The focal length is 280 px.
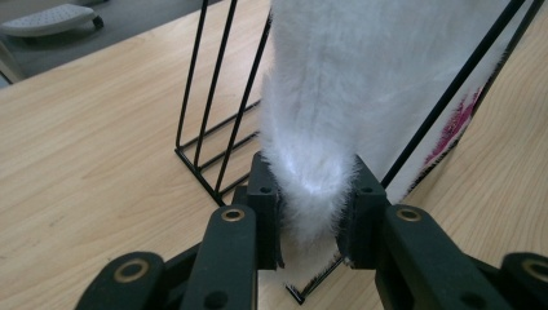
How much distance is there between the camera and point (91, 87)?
0.31 meters

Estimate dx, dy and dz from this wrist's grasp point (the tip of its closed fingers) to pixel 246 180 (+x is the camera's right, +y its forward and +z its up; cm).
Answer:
(-3.3, 11.6, -1.3)

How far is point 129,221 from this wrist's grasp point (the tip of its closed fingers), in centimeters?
15.8

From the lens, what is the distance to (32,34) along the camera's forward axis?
1.37 metres

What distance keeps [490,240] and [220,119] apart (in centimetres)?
23.8

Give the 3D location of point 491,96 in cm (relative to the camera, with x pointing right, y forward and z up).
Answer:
(22.3, 28.5, 6.1)

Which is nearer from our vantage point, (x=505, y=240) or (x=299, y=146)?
(x=299, y=146)

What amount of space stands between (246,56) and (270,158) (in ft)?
0.91

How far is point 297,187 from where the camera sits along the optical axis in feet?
0.27

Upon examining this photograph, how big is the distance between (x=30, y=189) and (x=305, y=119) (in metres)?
0.26

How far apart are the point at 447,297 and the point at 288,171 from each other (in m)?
0.05

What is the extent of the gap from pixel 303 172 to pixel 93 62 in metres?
0.36

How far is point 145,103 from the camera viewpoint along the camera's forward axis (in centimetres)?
28.9

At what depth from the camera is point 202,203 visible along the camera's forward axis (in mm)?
217

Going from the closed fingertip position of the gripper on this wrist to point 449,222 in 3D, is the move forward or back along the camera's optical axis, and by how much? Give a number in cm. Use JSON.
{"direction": "forward", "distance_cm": 9.0}

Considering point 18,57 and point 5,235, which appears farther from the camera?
point 18,57

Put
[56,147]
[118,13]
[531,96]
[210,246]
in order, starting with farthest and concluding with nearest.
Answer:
[118,13] → [531,96] → [56,147] → [210,246]

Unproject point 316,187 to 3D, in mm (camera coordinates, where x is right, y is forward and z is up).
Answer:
(12, 82, -10)

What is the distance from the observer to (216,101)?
288mm

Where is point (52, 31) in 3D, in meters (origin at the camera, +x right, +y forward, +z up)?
(-1.108, 1.389, 0.618)

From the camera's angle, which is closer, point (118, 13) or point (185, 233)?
point (185, 233)

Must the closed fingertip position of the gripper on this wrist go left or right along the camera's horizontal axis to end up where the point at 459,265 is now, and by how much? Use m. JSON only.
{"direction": "right", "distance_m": 0.026}

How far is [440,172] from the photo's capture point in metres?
0.23

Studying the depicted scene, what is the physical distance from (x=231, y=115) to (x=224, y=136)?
27 millimetres

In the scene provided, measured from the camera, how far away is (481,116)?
26.8 cm

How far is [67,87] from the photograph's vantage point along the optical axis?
30.8cm

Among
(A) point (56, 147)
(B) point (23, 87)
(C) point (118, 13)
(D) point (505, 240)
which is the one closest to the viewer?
(D) point (505, 240)
